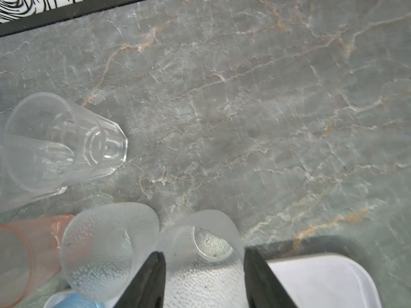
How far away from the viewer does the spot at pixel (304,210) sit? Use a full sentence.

The estimated depth of the spot at pixel (304,210) from the camera is 218 millimeters.

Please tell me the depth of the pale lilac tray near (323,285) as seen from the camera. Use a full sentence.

From the look of it, the pale lilac tray near (323,285) is 210 millimeters from the camera.

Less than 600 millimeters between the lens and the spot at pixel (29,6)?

Yes.

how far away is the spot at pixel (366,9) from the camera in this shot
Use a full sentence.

Measured from the camera, the spot at pixel (366,9) is 211 millimeters away.

